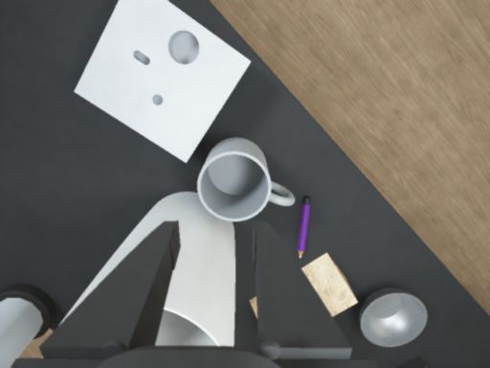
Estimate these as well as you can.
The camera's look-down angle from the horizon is 72°.
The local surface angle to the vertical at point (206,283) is 1°.
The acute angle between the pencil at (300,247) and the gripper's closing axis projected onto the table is 88°.
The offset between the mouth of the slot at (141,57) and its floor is 0.6 in.
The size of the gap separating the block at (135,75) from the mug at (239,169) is 0.7 in.
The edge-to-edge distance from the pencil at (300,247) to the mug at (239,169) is 1.3 in.
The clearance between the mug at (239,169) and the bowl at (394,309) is 7.6 in.
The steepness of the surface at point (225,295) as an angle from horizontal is 89°.
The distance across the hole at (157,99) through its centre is 0.5 in.
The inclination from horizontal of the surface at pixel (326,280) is 48°.
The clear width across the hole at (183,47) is 1.3 in.
